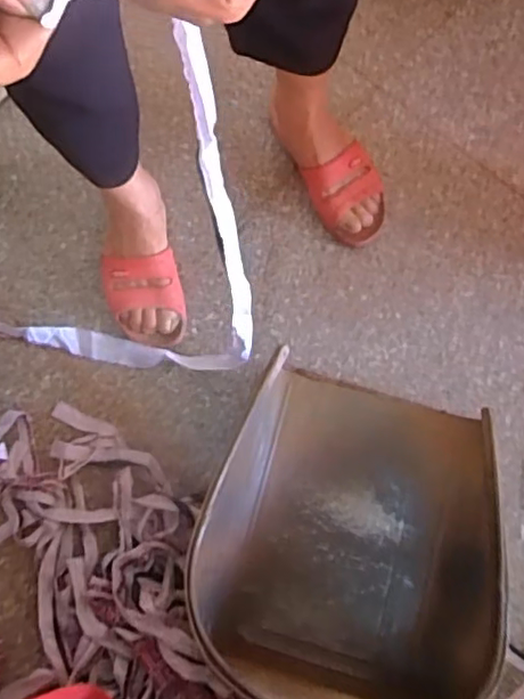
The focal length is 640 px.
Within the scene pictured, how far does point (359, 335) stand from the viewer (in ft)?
2.794

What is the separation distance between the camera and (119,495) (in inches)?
30.36

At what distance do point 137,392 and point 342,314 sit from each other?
291 mm

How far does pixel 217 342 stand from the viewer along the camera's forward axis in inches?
33.06

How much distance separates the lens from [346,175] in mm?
845

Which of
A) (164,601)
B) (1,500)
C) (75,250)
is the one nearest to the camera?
(164,601)

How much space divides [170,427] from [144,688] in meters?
0.296

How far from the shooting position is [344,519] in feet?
2.641

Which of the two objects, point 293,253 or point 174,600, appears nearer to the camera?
point 174,600

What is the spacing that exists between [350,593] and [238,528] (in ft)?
0.520

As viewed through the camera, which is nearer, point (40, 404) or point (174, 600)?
point (174, 600)

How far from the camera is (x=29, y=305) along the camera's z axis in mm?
839

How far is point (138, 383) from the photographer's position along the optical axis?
0.826 m

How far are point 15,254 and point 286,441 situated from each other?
17.56 inches

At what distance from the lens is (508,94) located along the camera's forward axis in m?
0.947

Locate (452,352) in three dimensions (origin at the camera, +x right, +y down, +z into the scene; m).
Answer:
(0.252, 0.004, 0.851)

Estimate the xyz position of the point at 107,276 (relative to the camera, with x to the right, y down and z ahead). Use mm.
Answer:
(-197, -93, 806)

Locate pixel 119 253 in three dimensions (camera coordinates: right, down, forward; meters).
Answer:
(-0.182, -0.122, 0.799)

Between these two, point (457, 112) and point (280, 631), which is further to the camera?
point (457, 112)

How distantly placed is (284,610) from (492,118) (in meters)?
0.742

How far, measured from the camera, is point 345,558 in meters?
0.793

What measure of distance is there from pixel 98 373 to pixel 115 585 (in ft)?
0.849

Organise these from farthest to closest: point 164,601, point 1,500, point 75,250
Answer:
point 75,250, point 1,500, point 164,601
